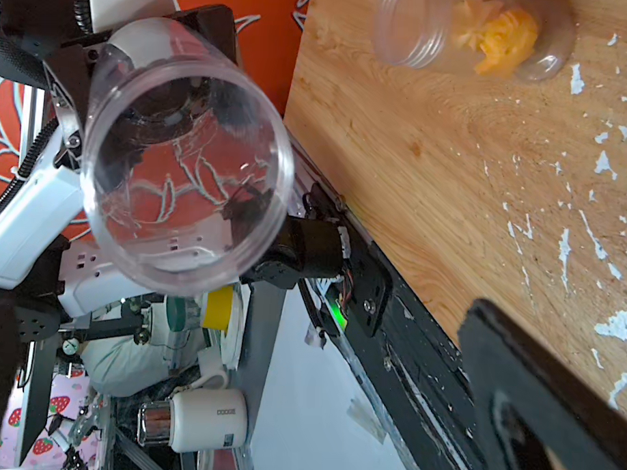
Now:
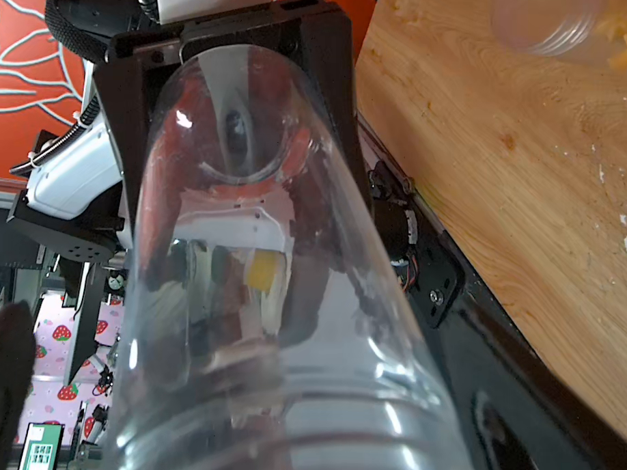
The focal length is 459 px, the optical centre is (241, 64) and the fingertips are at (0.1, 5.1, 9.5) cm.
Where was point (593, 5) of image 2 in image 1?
[444, 21]
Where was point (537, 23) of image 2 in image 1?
[405, 40]
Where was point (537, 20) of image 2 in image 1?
[405, 38]
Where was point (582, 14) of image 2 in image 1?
[435, 30]
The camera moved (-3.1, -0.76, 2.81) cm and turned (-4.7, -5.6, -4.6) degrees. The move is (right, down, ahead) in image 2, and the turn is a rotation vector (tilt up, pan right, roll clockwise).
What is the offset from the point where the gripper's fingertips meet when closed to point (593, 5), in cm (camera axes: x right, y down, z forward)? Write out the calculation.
Same point in image 1: (444, 21)
Lens distortion: small
Without the rotation = (444, 21) rotated by (4.7, 5.6, 4.6) degrees = (507, -1)
Disparity in x = 507 − 593 = -86 px
Pixels from centre = 507 − 241 = 266 px
Depth = (focal length × move right − pixels from centre × move ahead) ÷ disparity = (459 × (-3.1) − 266 × 2.81) ÷ (-86) = (-1422.9 − 747.46) ÷ (-86) = -2170.36 ÷ (-86) = 25.2 cm
Right of the camera ≈ 19.4 cm
Down from the camera ≈ -3.0 cm
Offset = (right, down, depth) − fingertips = (19.4, -3.0, 25.2) − (0.1, 5.1, 9.5) = (19.3, -8.1, 15.7) cm
Between the fingers? no
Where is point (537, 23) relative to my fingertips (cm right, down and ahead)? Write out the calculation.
Same point in image 1: (405, 40)
Lens distortion: small
Without the rotation = (405, 40) rotated by (4.7, 5.6, 4.6) degrees = (462, 16)
Disparity in x = 462 − 537 = -75 px
Pixels from centre = 462 − 241 = 221 px
Depth = (focal length × move right − pixels from centre × move ahead) ÷ disparity = (459 × (-3.1) − 221 × 2.81) ÷ (-75) = (-1422.9 − 621.01) ÷ (-75) = -2043.91 ÷ (-75) = 27.3 cm
Right of the camera = (x − centre x) × depth ÷ focal length = (537 − 241) × 27.3 ÷ 459 = 17.6 cm
Down from the camera = (y − centre y) × depth ÷ focal length = (23 − 64) × 27.3 ÷ 459 = -2.4 cm
Offset = (right, down, depth) − fingertips = (17.6, -2.4, 27.3) − (0.1, 5.1, 9.5) = (17.5, -7.5, 17.8) cm
Between the fingers? no
